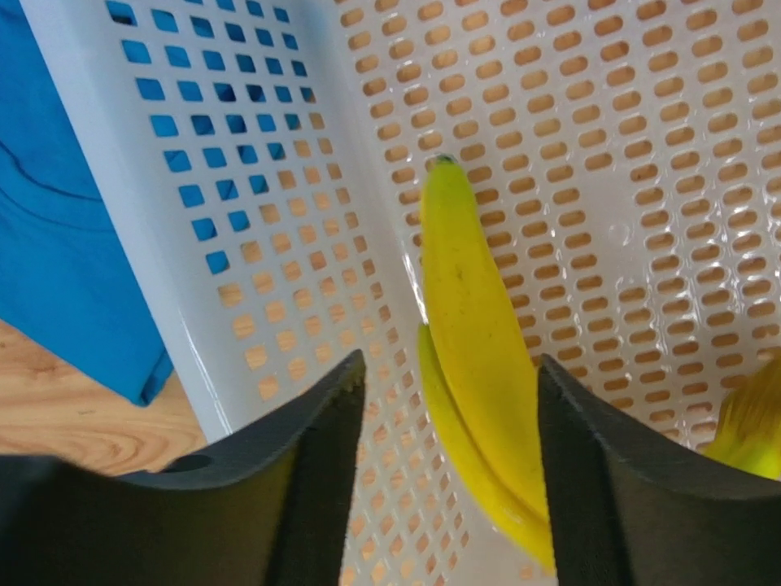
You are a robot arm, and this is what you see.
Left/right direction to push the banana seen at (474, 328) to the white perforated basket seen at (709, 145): right.
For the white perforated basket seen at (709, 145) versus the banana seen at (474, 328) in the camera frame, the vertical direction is up.
